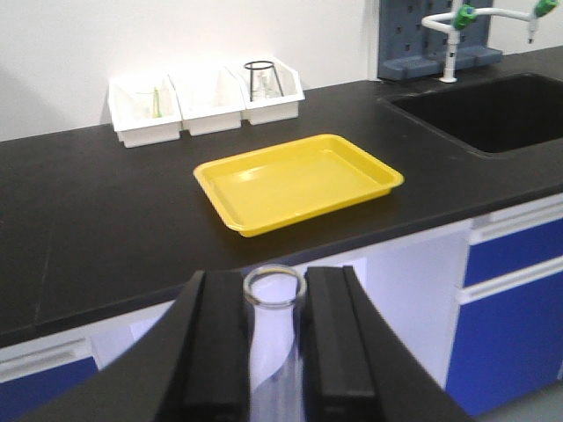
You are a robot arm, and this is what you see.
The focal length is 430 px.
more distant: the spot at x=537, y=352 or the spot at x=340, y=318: The spot at x=537, y=352.
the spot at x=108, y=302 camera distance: 23.0 inches.
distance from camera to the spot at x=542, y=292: 36.9 inches.
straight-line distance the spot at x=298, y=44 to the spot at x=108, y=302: 36.9 inches.
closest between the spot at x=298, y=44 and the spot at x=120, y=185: The spot at x=120, y=185.
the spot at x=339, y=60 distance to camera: 52.2 inches.
